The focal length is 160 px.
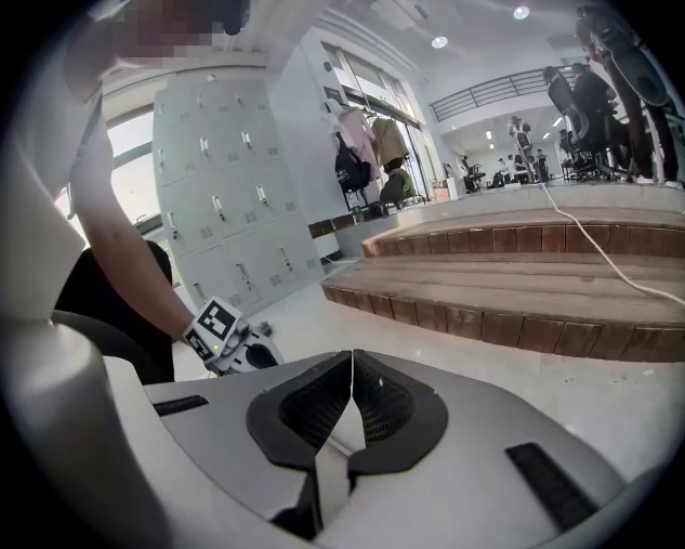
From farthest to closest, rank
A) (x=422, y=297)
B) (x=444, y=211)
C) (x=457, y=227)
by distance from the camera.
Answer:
(x=444, y=211), (x=457, y=227), (x=422, y=297)

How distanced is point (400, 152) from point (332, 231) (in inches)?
57.70

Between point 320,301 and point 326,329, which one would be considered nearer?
point 326,329

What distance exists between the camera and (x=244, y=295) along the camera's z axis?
960mm

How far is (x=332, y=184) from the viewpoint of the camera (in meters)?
1.788

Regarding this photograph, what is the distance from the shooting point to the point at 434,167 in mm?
4103

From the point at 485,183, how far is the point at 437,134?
7.435 feet

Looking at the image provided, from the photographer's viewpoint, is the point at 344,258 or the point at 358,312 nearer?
the point at 358,312

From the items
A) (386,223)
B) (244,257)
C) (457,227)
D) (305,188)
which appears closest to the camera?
(457,227)

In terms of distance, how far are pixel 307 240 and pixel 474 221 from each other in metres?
1.041

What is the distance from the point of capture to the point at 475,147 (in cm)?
371.6

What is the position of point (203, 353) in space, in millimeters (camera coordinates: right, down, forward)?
(-209, 118, 192)

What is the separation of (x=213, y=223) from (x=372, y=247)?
961 millimetres

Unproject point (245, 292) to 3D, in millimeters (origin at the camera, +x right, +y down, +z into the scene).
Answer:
(-621, 117, 963)

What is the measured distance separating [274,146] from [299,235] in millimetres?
703

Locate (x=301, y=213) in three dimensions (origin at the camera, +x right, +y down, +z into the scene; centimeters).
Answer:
(-30.7, -44.9, 116.2)

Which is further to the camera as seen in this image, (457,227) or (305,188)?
(305,188)

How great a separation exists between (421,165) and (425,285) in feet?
15.904

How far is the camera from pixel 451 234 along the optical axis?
1.826ft

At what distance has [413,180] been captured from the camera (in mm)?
3545

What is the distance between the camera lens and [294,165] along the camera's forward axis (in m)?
1.510

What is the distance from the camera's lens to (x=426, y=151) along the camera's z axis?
3991mm

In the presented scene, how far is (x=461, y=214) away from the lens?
29.60 inches
